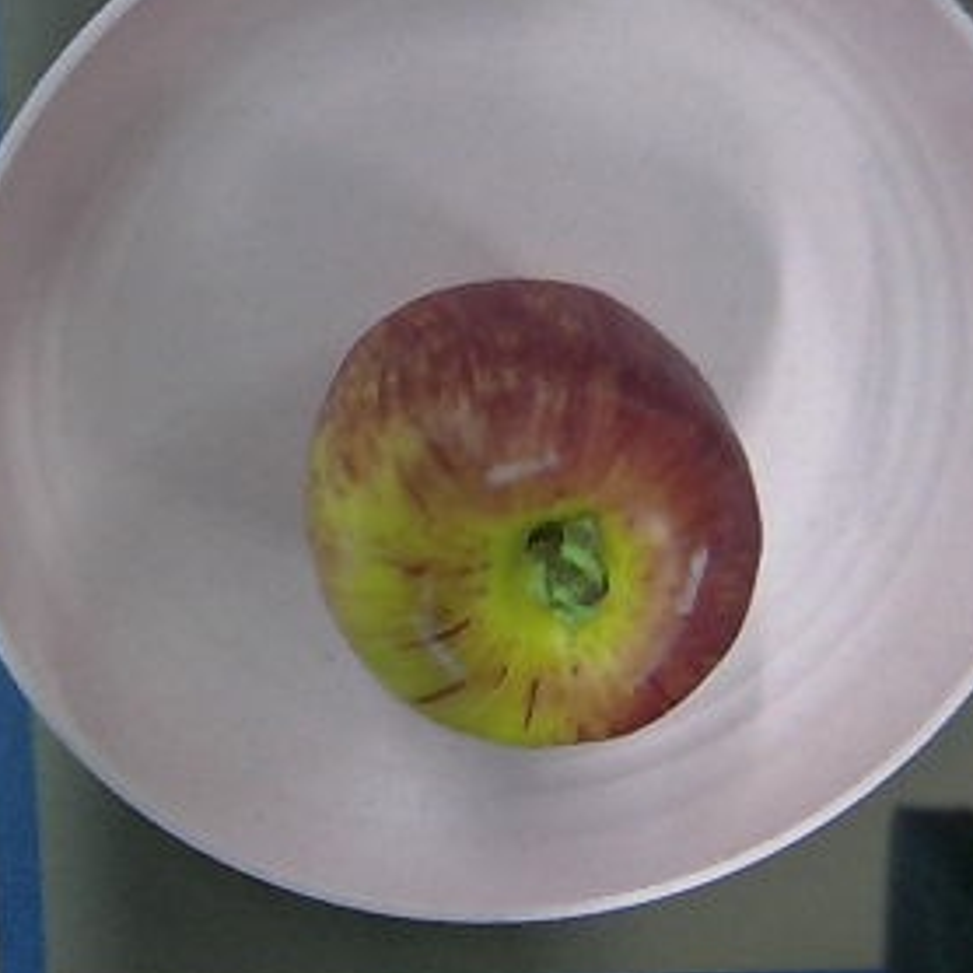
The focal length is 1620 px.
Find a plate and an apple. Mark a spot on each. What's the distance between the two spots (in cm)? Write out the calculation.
Plate: pixel (617, 61), depth ≈ 28.4 cm
Apple: pixel (533, 512), depth ≈ 23.3 cm
Difference across the image ≈ 7.5 cm
Depth difference = 28.4 - 23.3 = 5.1 cm
Distance = √(difference across the image² + depth difference²) = √(7.5² + 5.1²) = 9.1 cm
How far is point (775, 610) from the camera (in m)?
0.311
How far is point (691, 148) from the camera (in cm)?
28.9
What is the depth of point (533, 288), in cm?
26.1
